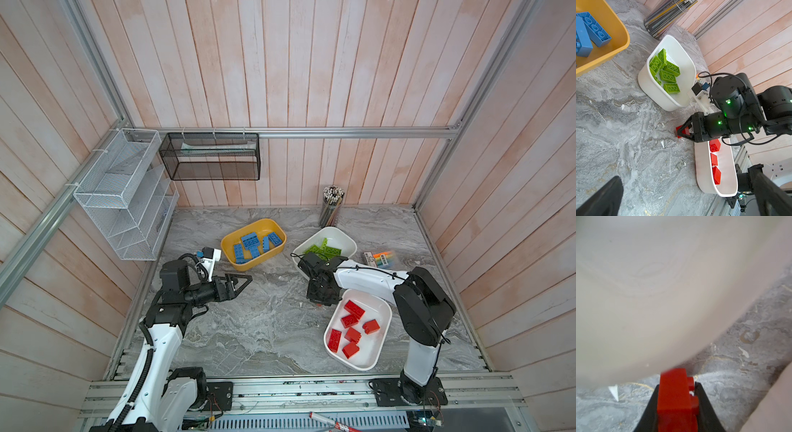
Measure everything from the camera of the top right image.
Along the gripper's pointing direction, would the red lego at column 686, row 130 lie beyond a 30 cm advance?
nope
